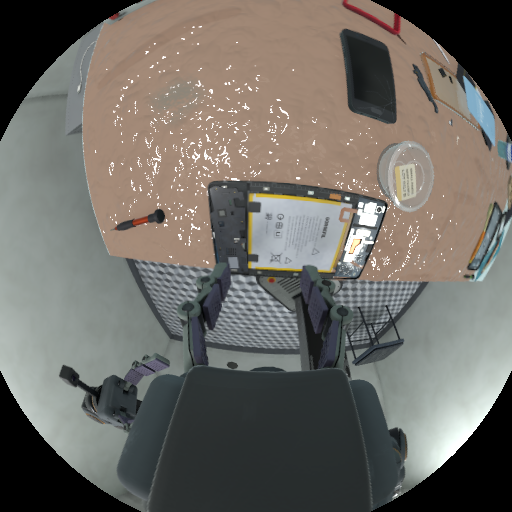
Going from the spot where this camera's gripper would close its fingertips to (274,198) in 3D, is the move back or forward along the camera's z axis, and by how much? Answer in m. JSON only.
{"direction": "forward", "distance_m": 0.027}

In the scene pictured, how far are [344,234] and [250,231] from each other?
0.369 ft

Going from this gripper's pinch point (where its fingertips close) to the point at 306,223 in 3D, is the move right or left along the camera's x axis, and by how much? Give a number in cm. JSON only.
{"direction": "right", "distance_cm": 4.8}

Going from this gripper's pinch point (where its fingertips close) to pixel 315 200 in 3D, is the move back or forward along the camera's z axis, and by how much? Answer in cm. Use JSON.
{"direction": "forward", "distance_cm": 2.4}

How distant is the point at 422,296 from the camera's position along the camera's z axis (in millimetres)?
1186

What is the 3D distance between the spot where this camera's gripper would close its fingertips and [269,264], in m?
0.078

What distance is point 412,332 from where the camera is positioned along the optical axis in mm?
1210

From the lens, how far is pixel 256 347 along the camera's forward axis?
2008mm

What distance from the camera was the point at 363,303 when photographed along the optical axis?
4.623 ft

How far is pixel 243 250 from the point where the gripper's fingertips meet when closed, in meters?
0.075

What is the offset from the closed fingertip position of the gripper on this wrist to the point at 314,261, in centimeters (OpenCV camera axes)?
(6.7, -1.6, 7.0)

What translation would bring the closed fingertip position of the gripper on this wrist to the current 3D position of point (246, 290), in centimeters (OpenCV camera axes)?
(-8.5, 25.8, 121.6)

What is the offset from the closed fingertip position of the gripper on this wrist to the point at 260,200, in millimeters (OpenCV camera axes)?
(-3, -80, 29)

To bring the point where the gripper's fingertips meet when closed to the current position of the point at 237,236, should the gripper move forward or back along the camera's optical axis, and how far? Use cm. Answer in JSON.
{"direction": "forward", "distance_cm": 5.4}

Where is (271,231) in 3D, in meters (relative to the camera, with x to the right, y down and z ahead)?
(0.017, -0.027, 0.187)

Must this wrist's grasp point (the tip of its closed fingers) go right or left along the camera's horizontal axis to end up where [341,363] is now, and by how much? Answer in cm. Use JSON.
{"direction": "right", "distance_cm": 3.3}

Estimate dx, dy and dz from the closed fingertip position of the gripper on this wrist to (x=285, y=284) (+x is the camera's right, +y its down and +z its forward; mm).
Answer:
(161, 140, 810)

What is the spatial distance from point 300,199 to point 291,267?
0.294 ft

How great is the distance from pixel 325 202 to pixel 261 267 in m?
0.112

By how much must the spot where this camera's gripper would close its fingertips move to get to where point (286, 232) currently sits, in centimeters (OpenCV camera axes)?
(2.6, -5.0, 4.9)
